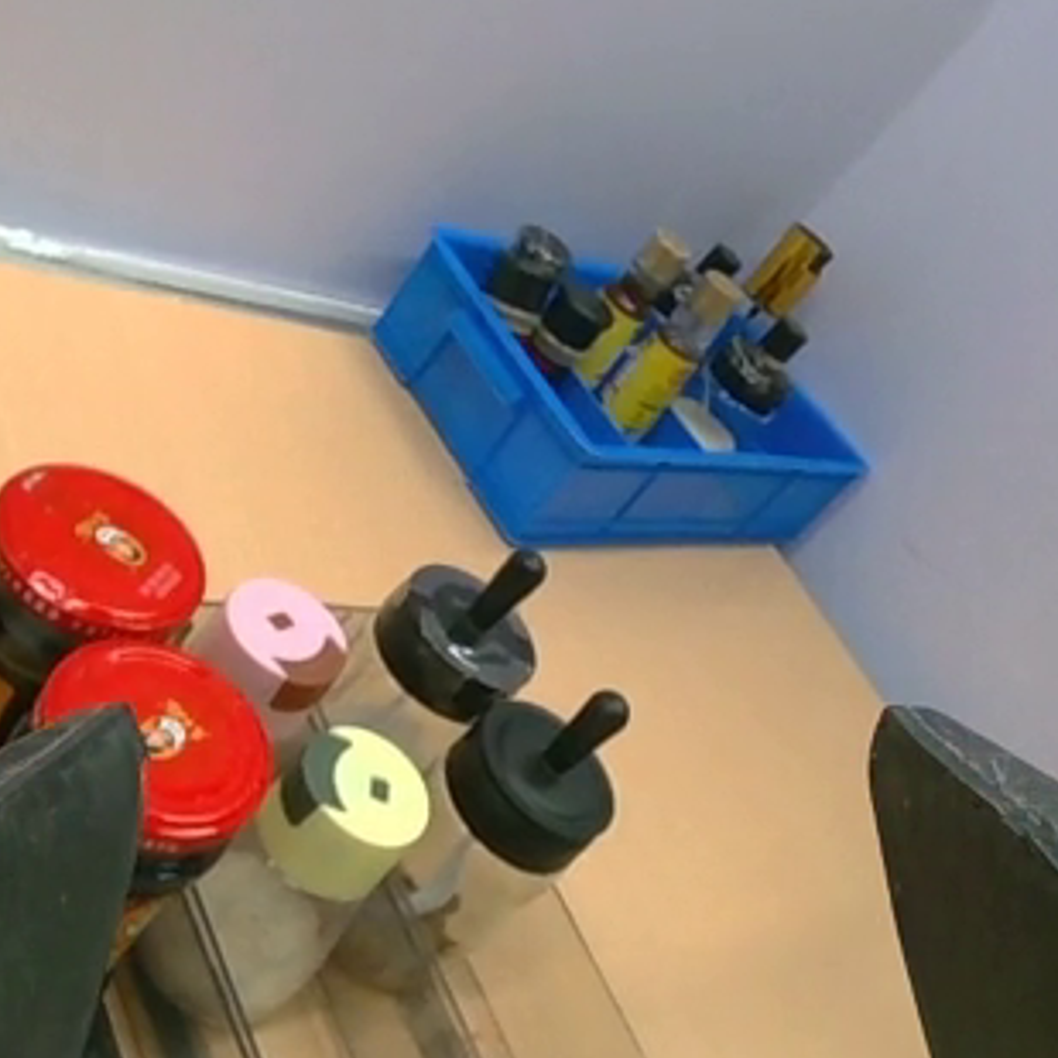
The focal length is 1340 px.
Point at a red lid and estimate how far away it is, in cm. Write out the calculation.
Position in the image: (210, 754)
Opposite edges: (88, 648), (243, 827)
Span in the image = √((243 − 88)² + (827 − 648)²) = 237 px
Physical span ≈ 6.4 cm
Depth = focal length × physical span / span in the image = 1340 × 6.4 / 237 = 36.2 cm
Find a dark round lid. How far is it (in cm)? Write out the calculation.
Position in the image: (529, 785)
Opposite edges: (446, 782), (611, 782)
Span in the image = 611 − 446 = 165 px
Physical span ≈ 6.3 cm
Depth = focal length × physical span / span in the image = 1340 × 6.3 / 165 = 51.2 cm
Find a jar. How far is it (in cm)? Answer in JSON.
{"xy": [80, 556], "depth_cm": 38.1}
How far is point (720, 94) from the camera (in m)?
0.889
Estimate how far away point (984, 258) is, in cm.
94.7
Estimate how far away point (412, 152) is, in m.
0.803
